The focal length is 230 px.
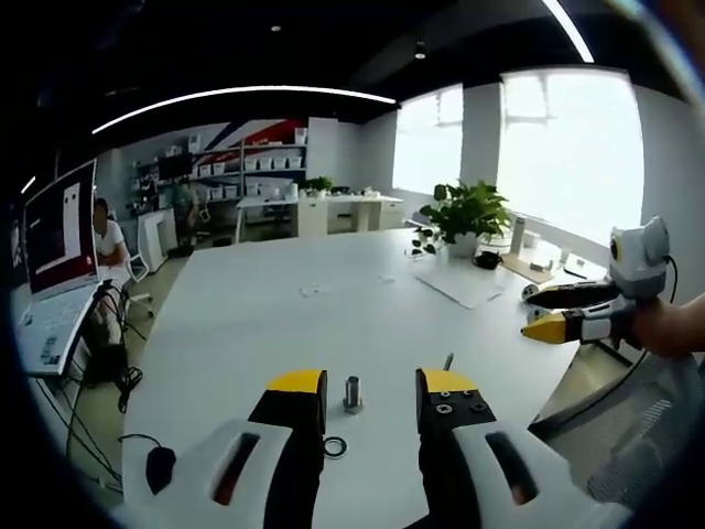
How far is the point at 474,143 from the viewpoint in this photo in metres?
2.308

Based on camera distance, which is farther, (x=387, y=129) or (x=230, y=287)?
(x=387, y=129)

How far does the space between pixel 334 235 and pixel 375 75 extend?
3.406m

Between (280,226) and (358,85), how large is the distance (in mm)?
3054

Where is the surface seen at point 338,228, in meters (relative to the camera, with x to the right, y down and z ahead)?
(-0.566, -0.766, 4.472)

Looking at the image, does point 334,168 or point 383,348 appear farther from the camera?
point 334,168

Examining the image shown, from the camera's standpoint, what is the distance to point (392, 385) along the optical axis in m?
0.363

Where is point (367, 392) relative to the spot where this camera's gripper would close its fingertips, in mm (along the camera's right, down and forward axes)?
(2, 154, 221)

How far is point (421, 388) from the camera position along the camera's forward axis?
9.1cm

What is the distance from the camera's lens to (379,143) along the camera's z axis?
14.510ft

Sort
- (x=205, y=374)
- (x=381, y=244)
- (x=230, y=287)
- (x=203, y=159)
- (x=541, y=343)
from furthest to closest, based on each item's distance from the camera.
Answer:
(x=203, y=159), (x=381, y=244), (x=230, y=287), (x=541, y=343), (x=205, y=374)

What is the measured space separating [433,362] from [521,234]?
3.282 feet

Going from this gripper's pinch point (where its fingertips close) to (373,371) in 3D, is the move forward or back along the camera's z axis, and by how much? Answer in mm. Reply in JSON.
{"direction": "forward", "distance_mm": 266}

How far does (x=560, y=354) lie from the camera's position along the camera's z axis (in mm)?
397

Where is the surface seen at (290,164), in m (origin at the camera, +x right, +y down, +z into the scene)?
(-1.675, -2.229, 4.492)

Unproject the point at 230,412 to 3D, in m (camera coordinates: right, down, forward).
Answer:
(-0.214, 0.226, 0.266)

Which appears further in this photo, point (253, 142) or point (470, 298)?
point (253, 142)

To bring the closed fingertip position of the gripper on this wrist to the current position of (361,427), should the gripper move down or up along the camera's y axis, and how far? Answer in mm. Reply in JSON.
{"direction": "down", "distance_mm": 180}

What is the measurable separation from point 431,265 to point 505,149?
2.237 metres

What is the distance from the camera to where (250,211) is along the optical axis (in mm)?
4110

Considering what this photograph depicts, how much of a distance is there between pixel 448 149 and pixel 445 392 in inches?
140.87

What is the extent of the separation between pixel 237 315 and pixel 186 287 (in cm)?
29.7

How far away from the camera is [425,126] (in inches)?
128.09

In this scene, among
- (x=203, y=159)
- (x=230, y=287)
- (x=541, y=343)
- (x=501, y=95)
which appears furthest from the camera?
(x=203, y=159)

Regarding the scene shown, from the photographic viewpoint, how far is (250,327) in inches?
18.65

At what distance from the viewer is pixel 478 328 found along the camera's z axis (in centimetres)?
51.6

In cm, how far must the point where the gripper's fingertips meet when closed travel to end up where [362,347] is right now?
34.5
